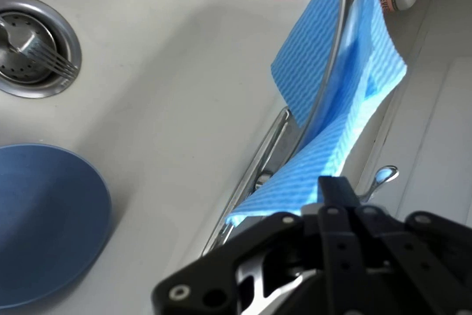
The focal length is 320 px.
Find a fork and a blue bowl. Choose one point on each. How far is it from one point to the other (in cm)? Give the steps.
Fork: at (44, 54), depth ≈ 38.7 cm
Blue bowl: at (46, 218), depth ≈ 39.0 cm
Offset across the image ≈ 19.9 cm
Depth offset = 39.0 − 38.7 = 0.3 cm
Straight-line distance = √(offset across the image² + depth offset²) = √(19.9² + 0.3²) = 19.9 cm
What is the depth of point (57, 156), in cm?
35.7
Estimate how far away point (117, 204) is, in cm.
42.1
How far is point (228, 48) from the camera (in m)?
0.52
